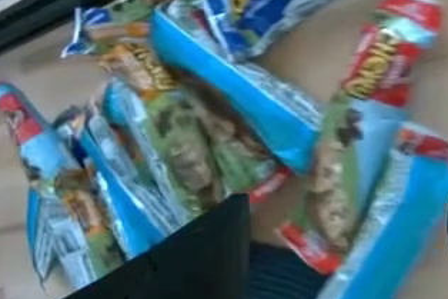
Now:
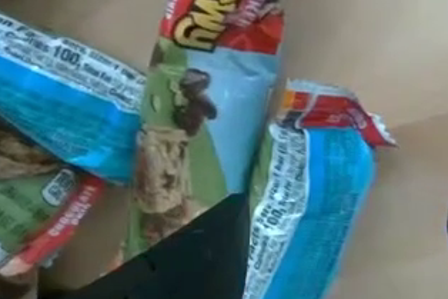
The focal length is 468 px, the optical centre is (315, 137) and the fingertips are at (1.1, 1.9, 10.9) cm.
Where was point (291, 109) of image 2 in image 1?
[405, 140]
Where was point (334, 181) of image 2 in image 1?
[425, 190]
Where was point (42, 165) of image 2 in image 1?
[260, 153]
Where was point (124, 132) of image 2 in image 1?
[308, 141]
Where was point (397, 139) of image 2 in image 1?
out of view
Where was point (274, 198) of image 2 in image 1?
[387, 196]
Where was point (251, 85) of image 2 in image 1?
[386, 123]
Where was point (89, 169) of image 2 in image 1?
[283, 160]
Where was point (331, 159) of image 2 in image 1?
[425, 175]
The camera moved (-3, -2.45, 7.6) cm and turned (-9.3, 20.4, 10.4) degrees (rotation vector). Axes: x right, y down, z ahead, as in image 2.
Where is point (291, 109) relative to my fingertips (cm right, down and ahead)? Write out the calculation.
In image 1: (405, 140)
Lens distortion: small
Without the rotation = (405, 140) rotated by (9.3, -20.4, -10.4) degrees = (229, 62)
Disparity in x = 229 - 291 = -62 px
Pixels from centre = 229 - 315 = -86 px
Depth = (focal length * move right - pixels from centre * move ahead) / disparity = (468 * (-3) - (-86) * 7.6) / (-62) = (-1404 - (-653.6)) / (-62) = -750.4 / (-62) = 12.1 cm
Right of the camera = (x - centre x) * depth / focal length = (291 - 315) * 12.1 / 468 = -0.6 cm
Down from the camera = (y - centre y) * depth / focal length = (109 - 137) * 12.1 / 468 = -0.7 cm
Offset = (right, down, depth) - fingertips = (-0.6, -0.7, 12.1) - (1.1, 1.9, 10.9) = (-1.7, -2.6, 1.2) cm
Between the fingers? no
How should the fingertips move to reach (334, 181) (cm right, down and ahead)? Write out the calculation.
In image 1: (425, 190)
Lens distortion: small
Without the rotation = (425, 190) rotated by (9.3, -20.4, -10.4) degrees = (257, 108)
Disparity in x = 257 - 334 = -77 px
Pixels from centre = 257 - 315 = -58 px
Depth = (focal length * move right - pixels from centre * move ahead) / disparity = (468 * (-3) - (-58) * 7.6) / (-77) = (-1404 - (-440.8)) / (-77) = -963.2 / (-77) = 12.5 cm
Right of the camera = (x - centre x) * depth / focal length = (334 - 315) * 12.5 / 468 = 0.5 cm
Down from the camera = (y - centre y) * depth / focal length = (181 - 137) * 12.5 / 468 = 1.2 cm
Offset = (right, down, depth) - fingertips = (0.5, 1.2, 12.5) - (1.1, 1.9, 10.9) = (-0.6, -0.7, 1.6) cm
Between the fingers? no
